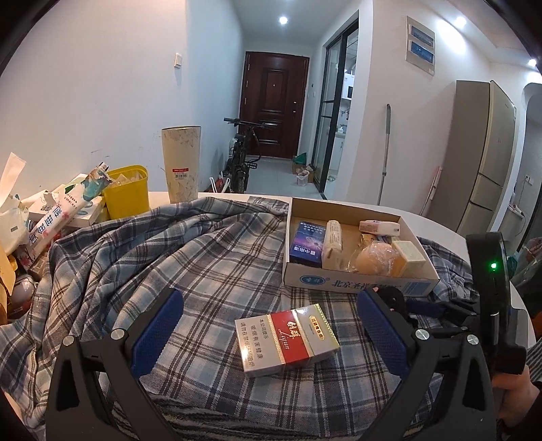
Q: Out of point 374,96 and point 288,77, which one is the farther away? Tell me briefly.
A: Point 288,77, it's more distant.
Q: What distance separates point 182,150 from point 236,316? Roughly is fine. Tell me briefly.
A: Looks like 31 centimeters.
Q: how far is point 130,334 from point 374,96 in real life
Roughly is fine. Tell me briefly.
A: Roughly 171 centimeters.
